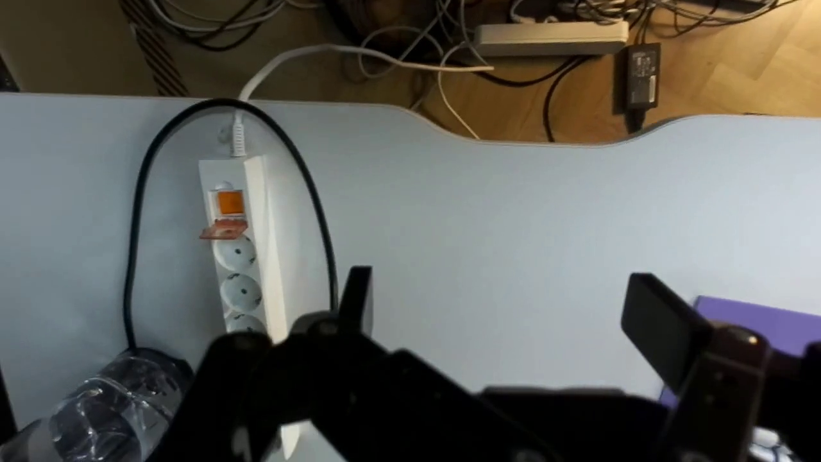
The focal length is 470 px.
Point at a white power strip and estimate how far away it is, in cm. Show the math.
Location: (551, 39)
Edges: (474, 41), (628, 37)
Span in the image = √((628 − 474)² + (41 − 37)²) = 154 px
Real span ≈ 31.7 cm
Depth = focal length × real span ÷ span in the image = 470 × 31.7 ÷ 154 = 96.7 cm
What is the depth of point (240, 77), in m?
1.146
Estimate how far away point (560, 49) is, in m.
1.018
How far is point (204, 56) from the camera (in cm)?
114.0
